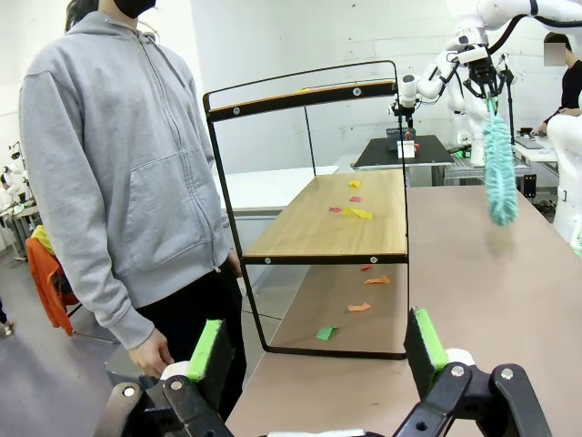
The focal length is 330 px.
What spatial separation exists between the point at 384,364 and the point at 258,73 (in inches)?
102.52

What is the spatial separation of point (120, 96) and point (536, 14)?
3.208ft

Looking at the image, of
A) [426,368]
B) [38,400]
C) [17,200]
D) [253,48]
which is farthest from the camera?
[17,200]

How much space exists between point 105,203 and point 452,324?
1.961 ft

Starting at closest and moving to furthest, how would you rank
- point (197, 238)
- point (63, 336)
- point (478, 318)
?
point (478, 318)
point (197, 238)
point (63, 336)

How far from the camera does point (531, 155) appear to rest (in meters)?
1.705

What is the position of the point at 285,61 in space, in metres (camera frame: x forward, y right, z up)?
(3.093, -0.071, 1.659)

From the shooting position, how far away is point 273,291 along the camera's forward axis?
7.204ft

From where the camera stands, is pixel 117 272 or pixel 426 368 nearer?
pixel 426 368

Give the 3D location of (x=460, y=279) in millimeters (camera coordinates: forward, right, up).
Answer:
(535, 303, -100)

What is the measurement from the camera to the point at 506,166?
594 mm

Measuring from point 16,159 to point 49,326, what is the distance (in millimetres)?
2318

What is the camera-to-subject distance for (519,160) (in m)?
1.785

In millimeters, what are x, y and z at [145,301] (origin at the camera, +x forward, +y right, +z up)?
(572, -277, -147)

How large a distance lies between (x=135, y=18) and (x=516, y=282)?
907 millimetres

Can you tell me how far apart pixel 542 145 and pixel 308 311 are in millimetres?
2441

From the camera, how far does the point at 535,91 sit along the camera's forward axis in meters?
2.600

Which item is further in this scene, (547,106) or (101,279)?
(547,106)

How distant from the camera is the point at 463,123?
2414 millimetres

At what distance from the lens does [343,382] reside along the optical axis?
0.380 meters

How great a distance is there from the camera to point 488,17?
629 mm

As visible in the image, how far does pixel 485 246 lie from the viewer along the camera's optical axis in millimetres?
628

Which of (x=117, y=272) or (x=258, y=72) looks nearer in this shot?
(x=117, y=272)
